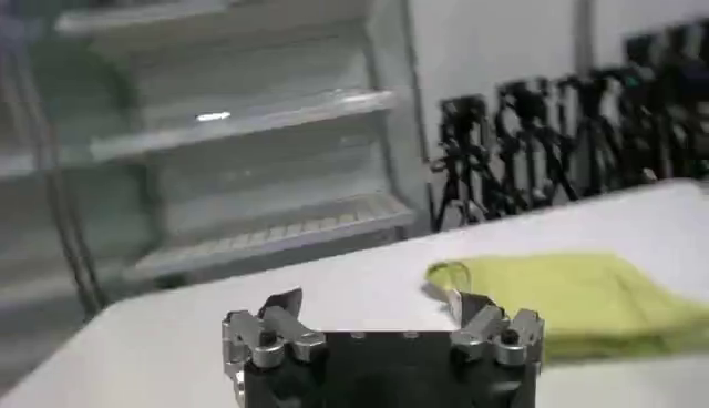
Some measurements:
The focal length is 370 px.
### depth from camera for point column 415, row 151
Approx. 105.6 cm

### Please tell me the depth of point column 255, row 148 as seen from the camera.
Approx. 141.7 cm

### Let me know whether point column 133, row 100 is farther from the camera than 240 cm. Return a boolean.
False

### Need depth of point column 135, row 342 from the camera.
Approx. 49.8 cm

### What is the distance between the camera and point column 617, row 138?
Approx. 139.0 cm

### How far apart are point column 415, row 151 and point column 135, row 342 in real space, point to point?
Approx. 81.2 cm

